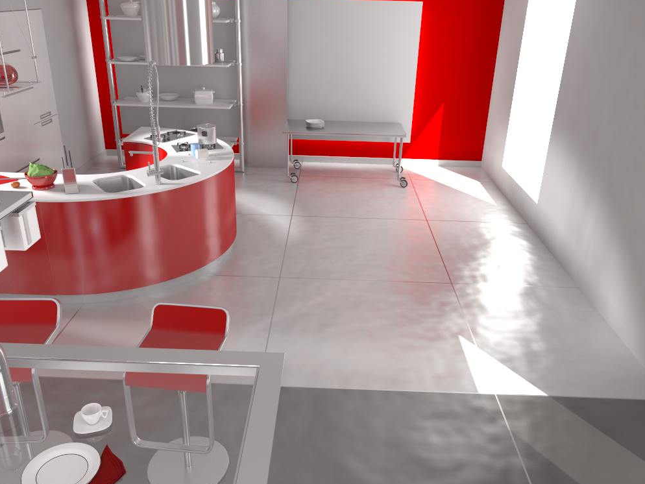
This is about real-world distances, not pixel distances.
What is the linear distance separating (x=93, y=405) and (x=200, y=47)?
13.4 feet

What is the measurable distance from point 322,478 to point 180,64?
3.81m

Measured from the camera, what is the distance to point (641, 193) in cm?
407

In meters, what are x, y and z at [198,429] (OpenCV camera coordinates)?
(-0.40, 0.61, 1.86)

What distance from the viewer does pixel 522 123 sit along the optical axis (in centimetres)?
714

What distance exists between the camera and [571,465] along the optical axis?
3109 mm

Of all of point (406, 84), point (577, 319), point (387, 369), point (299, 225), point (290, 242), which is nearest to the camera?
point (387, 369)

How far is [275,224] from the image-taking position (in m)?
6.16

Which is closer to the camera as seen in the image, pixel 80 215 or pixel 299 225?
pixel 80 215

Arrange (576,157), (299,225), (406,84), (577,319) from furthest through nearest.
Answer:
1. (406,84)
2. (299,225)
3. (576,157)
4. (577,319)

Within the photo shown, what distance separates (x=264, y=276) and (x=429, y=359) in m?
1.72

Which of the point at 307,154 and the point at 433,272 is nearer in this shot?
the point at 433,272

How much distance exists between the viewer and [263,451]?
70.2 inches

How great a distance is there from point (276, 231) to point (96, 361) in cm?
386

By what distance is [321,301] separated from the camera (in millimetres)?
4666

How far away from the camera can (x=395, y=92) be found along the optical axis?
25.3 feet

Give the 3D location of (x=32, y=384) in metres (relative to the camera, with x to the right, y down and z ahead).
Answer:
(-1.04, 0.51, 2.05)

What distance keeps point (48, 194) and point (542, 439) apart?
372 cm

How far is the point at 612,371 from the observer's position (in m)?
3.90

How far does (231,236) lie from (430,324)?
207 centimetres

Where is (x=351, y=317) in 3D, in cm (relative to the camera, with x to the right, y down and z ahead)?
(22, 58, 445)

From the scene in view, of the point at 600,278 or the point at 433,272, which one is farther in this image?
the point at 433,272

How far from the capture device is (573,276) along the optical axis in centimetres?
514
